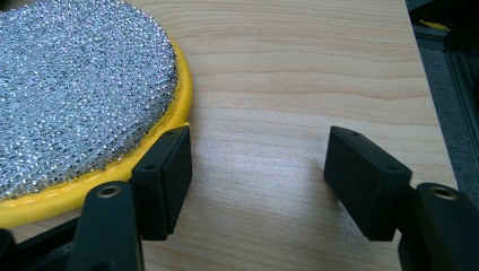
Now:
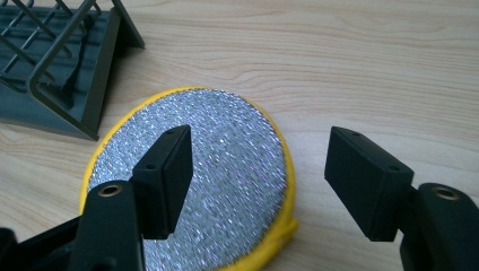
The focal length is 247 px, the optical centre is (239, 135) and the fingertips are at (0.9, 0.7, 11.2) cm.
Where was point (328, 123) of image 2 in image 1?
[235, 44]
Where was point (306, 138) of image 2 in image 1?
[210, 59]
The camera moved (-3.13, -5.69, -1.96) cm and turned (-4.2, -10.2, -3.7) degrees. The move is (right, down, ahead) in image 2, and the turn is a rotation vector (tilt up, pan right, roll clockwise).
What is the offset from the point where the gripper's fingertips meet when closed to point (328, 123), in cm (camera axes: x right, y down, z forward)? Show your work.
In image 1: (235, 44)
Lens distortion: small
Corrected for the turn = (235, 44) rotated by (4.2, 10.2, 3.7) degrees = (287, 23)
Parallax in y = 23 - 123 = -100 px
Pixels from centre = 23 - 135 = -112 px
Depth = (focal length × move down - pixels from centre × move ahead) / parallax = (247 × (-5.69) - (-112) × (-1.96)) / (-100) = (-1405.43 - 219.52) / (-100) = -1624.95 / (-100) = 16.2 cm
Right of the camera = (x - centre x) × depth / focal length = (328 - 239) × 16.2 / 247 = 5.8 cm
Down from the camera = (y - centre y) × depth / focal length = (123 - 135) × 16.2 / 247 = -0.8 cm
From the fingertips = (right, down, depth) - fingertips = (5.8, -0.8, 16.2) - (0.9, 0.7, 11.2) = (4.9, -1.5, 5.0) cm
Between the fingers? no
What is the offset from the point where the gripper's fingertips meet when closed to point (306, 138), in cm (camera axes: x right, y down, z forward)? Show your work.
In image 1: (210, 59)
Lens distortion: small
Corrected for the turn = (210, 59) rotated by (4.2, 10.2, 3.7) degrees = (260, 39)
Parallax in y = 39 - 138 = -99 px
Pixels from centre = 39 - 135 = -96 px
Depth = (focal length × move down - pixels from centre × move ahead) / parallax = (247 × (-5.69) - (-96) × (-1.96)) / (-99) = (-1405.43 - 188.16) / (-99) = -1593.59 / (-99) = 16.1 cm
Right of the camera = (x - centre x) × depth / focal length = (306 - 239) × 16.1 / 247 = 4.4 cm
Down from the camera = (y - centre y) × depth / focal length = (138 - 135) × 16.1 / 247 = 0.2 cm
From the fingertips = (right, down, depth) - fingertips = (4.4, 0.2, 16.1) - (0.9, 0.7, 11.2) = (3.5, -0.5, 4.9) cm
Between the fingers? no
